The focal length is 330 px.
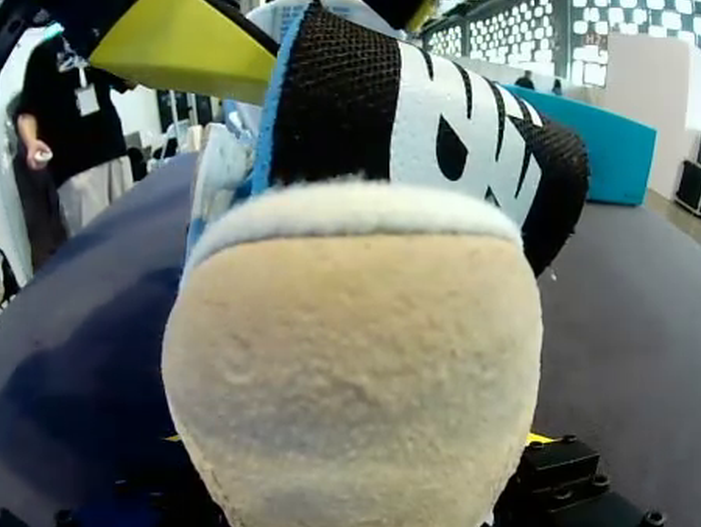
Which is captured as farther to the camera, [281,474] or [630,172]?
[630,172]

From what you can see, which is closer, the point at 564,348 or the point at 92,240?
the point at 564,348

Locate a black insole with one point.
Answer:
(421,105)

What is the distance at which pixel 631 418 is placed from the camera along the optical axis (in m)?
0.11

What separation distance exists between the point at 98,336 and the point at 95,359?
27 millimetres

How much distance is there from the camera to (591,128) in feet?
1.06

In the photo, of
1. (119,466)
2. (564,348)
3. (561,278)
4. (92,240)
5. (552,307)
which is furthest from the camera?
(92,240)

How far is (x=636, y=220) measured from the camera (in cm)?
33.7

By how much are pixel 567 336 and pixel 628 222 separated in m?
0.31

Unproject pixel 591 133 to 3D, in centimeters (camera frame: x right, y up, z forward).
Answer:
(31.4, 18.6, 32.6)

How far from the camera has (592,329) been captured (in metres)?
0.17

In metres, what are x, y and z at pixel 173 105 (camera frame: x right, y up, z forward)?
(-2.453, 2.280, 3.733)

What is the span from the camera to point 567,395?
5.22 inches

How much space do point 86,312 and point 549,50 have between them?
6811 mm

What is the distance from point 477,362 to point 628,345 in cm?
20.1

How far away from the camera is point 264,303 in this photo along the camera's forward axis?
0.138 ft

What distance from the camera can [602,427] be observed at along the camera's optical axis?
11.1 cm

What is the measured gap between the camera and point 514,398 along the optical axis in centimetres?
4.7
